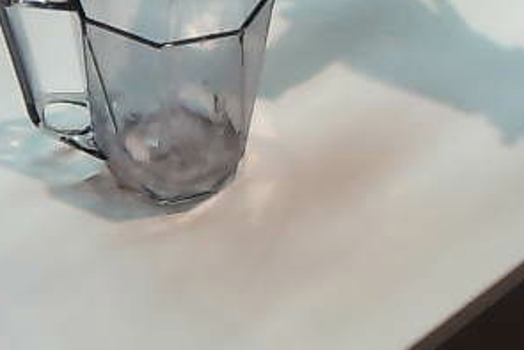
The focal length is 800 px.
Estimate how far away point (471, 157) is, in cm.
40.3
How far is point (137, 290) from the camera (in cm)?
33.4
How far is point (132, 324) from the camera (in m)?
0.324
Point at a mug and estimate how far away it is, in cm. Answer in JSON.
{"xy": [153, 93], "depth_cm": 30.9}
